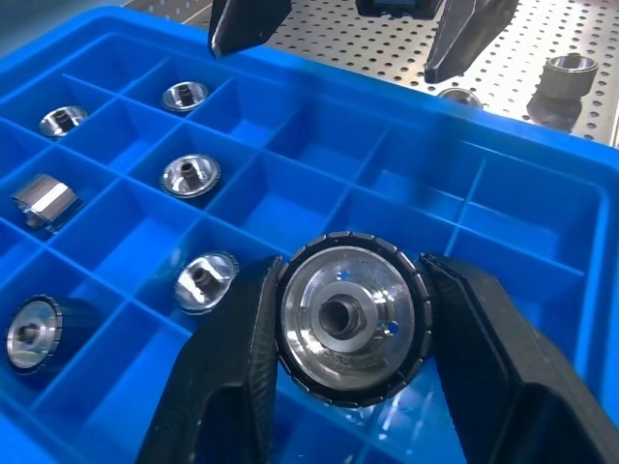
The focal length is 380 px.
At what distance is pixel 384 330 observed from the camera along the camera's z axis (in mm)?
89

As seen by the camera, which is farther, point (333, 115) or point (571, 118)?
point (571, 118)

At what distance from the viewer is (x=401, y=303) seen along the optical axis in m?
0.09

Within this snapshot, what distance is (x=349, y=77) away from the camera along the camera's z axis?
0.22 meters

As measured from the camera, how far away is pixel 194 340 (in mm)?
69

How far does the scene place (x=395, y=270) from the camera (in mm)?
92

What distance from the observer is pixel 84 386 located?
0.16 m

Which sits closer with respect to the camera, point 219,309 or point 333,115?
point 219,309

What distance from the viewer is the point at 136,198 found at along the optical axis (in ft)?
0.72

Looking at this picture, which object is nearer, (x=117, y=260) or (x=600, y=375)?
(x=600, y=375)

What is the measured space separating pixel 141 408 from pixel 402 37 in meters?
0.38

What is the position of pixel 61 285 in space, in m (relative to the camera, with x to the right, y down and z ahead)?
(-0.128, 0.026, 0.196)

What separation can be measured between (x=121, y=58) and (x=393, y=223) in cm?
24.1

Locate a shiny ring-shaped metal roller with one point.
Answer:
[354,324]

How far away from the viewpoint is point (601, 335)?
13.4cm

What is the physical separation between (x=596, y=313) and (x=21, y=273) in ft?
0.82

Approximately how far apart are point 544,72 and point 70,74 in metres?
0.36

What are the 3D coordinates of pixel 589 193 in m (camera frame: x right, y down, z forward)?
(0.141, -0.021, 0.187)
